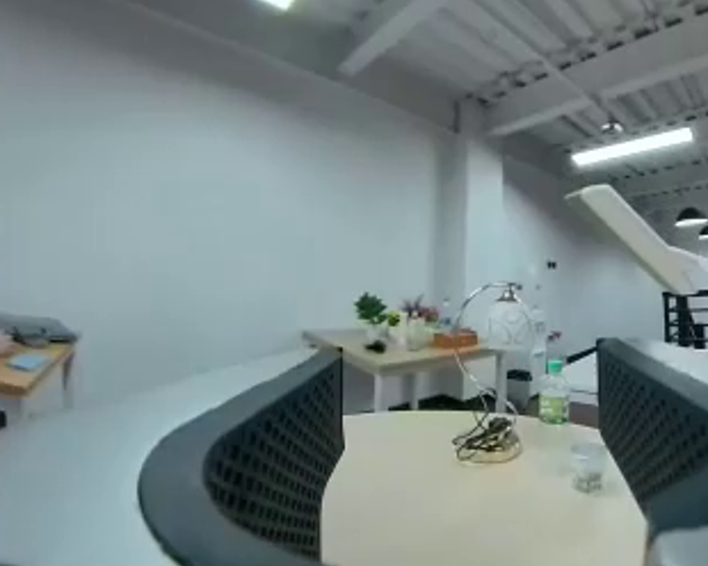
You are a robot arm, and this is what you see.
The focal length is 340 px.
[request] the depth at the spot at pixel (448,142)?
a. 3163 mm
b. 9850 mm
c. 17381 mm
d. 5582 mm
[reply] a. 3163 mm
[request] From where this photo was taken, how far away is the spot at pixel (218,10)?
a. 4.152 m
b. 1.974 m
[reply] b. 1.974 m
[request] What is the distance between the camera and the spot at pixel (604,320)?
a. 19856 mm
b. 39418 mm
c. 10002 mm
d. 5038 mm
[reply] d. 5038 mm
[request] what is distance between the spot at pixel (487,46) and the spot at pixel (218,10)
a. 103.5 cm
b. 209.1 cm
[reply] b. 209.1 cm
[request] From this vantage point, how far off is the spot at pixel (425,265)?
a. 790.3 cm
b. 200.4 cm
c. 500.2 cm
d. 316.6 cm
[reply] d. 316.6 cm
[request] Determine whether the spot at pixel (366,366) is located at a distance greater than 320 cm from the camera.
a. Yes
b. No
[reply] b. No
